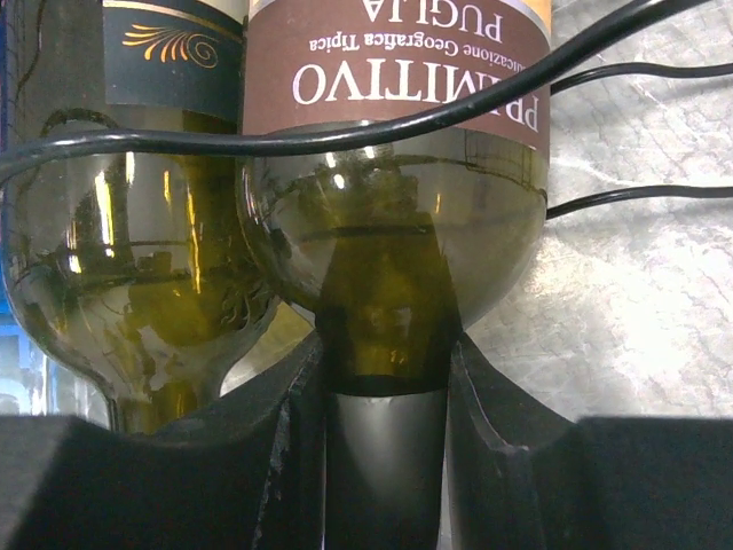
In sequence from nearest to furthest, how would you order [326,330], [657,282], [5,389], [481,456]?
[481,456]
[326,330]
[657,282]
[5,389]

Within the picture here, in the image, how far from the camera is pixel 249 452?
0.210 ft

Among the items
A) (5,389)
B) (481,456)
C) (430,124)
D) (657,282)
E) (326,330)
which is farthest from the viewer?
(5,389)

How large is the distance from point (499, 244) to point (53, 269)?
10.8 cm

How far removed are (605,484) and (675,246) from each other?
152mm

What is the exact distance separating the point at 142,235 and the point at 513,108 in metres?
0.093

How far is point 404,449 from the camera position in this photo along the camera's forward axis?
109mm

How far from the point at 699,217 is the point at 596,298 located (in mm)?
42

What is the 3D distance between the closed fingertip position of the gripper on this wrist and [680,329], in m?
0.093

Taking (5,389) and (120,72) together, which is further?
(5,389)

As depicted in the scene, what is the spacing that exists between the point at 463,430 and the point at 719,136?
143mm

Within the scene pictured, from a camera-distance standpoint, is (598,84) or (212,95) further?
(598,84)

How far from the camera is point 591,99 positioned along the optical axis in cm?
16.6

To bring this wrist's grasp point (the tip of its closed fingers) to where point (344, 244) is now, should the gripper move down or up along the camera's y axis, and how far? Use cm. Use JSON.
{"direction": "up", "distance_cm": 2.4}

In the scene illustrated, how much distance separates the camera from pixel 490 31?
4.00 inches

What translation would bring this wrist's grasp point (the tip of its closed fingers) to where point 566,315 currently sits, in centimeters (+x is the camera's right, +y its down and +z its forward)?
(6.0, -0.4, 1.3)

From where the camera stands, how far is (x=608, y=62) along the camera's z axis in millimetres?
165

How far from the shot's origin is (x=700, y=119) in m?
0.155

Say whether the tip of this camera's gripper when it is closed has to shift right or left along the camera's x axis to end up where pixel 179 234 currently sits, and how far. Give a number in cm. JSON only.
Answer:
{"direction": "left", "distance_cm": 5.4}

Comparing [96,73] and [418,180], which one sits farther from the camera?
[96,73]

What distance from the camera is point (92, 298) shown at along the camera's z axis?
0.127m

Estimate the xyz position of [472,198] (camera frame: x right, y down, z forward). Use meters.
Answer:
(0.022, -0.016, 0.103)

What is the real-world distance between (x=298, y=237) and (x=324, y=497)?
2.31 inches

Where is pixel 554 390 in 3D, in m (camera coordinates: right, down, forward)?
(0.063, 0.039, 0.161)

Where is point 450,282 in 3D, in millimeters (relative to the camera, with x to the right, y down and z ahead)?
(19, 2, 109)

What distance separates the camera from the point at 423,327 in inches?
4.42

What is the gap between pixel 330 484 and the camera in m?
0.114
